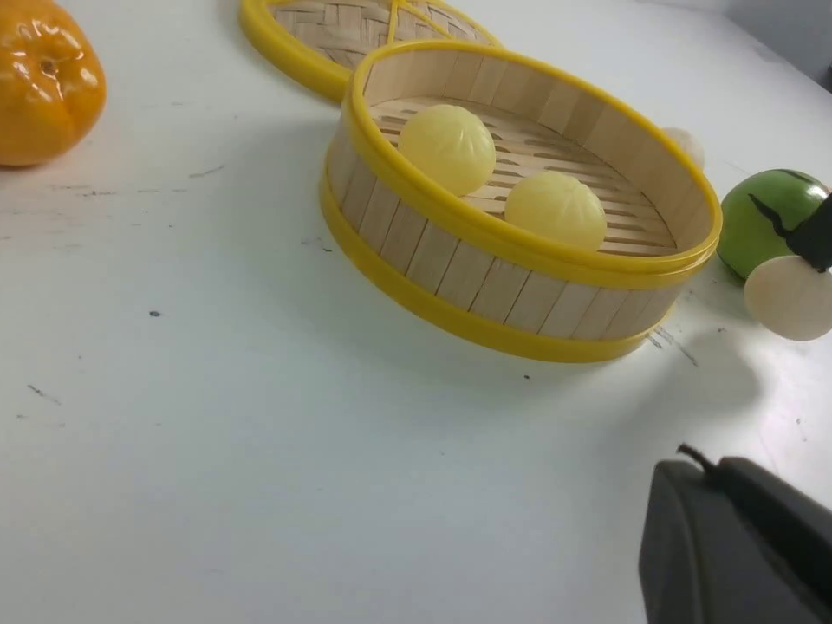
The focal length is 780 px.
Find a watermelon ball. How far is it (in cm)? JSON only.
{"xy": [784, 189], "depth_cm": 48.6}
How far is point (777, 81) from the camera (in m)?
0.979
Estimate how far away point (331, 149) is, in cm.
43.1
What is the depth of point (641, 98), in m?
0.759
